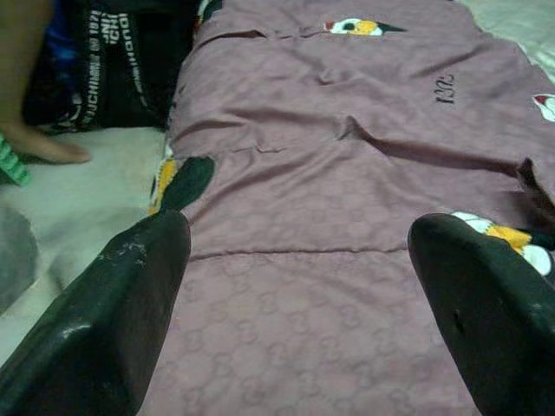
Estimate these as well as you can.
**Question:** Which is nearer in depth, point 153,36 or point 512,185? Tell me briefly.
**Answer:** Of the two, point 153,36 and point 512,185, the one nearest the camera is point 512,185.

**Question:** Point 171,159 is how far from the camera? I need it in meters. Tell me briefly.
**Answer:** From the viewpoint of this photo, point 171,159 is 0.420 m away.

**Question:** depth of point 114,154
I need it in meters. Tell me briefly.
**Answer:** The z-distance from the camera to point 114,154 is 0.992 m.

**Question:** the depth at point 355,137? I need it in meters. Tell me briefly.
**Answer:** The depth of point 355,137 is 0.372 m.

